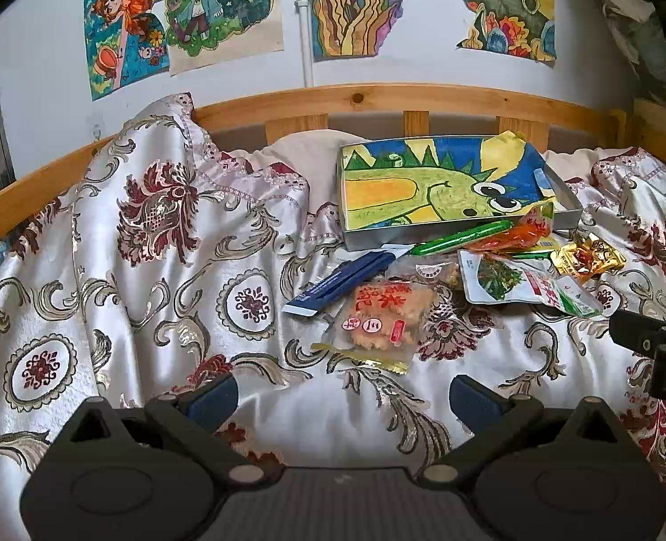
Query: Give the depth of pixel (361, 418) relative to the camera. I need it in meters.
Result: 0.197 m
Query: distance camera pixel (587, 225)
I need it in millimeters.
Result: 403 mm
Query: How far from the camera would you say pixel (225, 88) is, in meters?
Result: 0.602 m
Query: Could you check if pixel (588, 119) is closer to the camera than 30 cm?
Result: No
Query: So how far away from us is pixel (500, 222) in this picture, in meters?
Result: 0.379 m
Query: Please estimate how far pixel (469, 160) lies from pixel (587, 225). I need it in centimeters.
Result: 24.5 cm
